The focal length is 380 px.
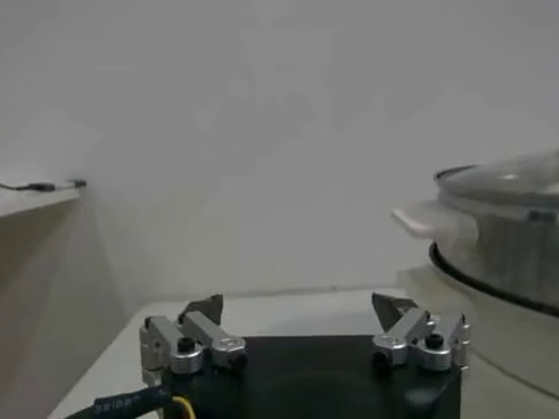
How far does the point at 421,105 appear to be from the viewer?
59.9 centimetres

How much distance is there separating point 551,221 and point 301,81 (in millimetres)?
451

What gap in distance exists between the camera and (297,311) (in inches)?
22.72

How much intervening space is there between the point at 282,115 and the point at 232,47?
0.130 metres

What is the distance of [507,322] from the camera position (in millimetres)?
243

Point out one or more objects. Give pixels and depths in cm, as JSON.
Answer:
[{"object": "steamer", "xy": [549, 240], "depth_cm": 21.7}]

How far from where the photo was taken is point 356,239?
0.640 metres

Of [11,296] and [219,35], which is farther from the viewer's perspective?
[11,296]

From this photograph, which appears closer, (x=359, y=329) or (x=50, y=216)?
(x=359, y=329)

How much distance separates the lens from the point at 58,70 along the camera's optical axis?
0.593 metres

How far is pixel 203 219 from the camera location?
2.085 feet

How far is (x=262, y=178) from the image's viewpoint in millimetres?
622

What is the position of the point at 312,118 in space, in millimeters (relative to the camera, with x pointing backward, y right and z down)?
(-605, 53, -146)

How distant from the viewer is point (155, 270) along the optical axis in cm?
65.2

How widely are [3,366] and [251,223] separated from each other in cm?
54.1

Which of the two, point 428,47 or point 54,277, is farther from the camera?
point 54,277

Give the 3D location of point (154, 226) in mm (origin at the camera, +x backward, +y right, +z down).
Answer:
(-638, -214, 28)

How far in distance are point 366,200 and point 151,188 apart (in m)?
0.360
